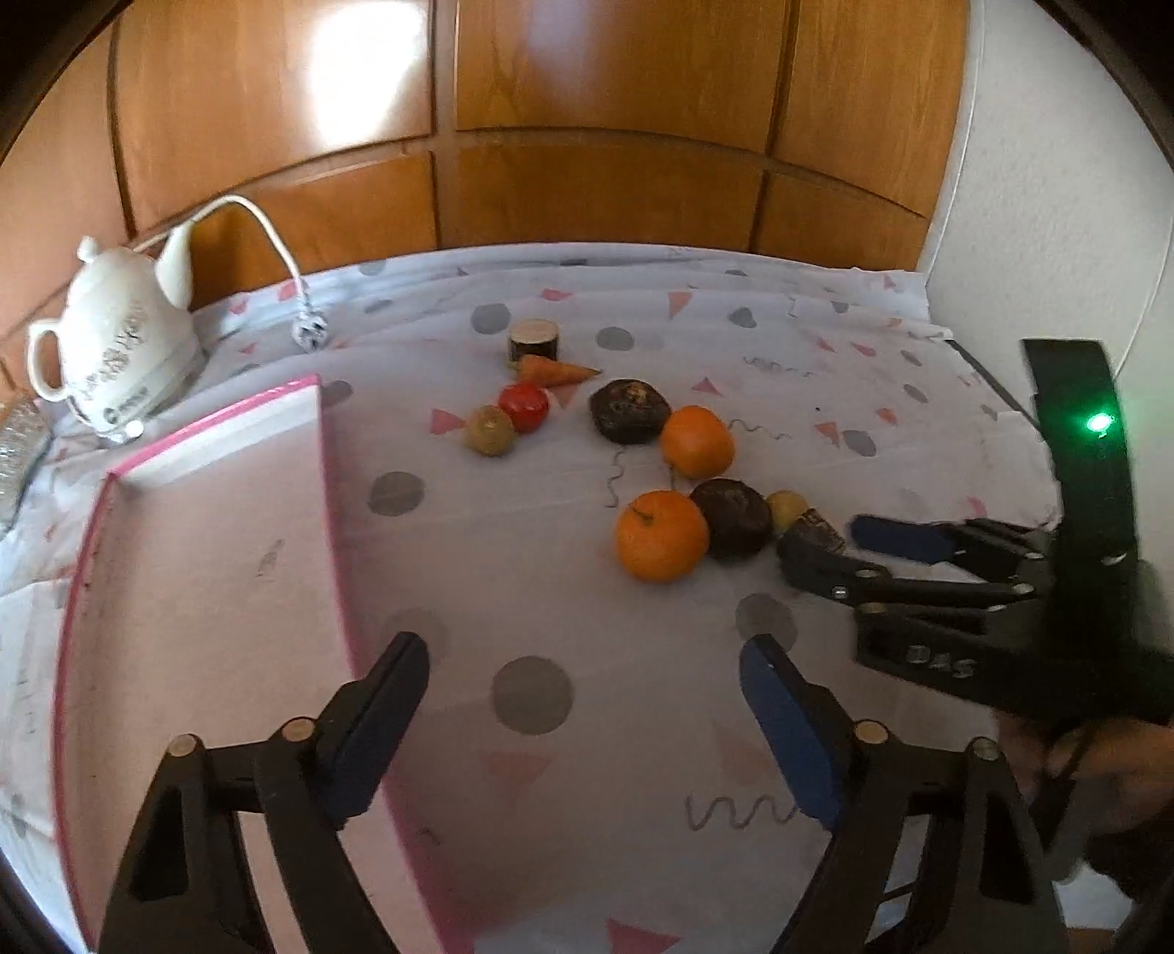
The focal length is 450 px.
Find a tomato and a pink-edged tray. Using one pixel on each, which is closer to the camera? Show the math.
Tomato: pixel (527, 405), depth: about 24.8 cm
Pink-edged tray: pixel (205, 621), depth: about 15.6 cm
Compare the depths: 15.6 < 24.8
Closer to the camera: pink-edged tray
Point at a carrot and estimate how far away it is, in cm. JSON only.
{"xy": [536, 369], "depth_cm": 28.2}
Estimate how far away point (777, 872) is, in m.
0.112
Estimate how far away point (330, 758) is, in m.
0.061
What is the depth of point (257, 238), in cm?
32.2
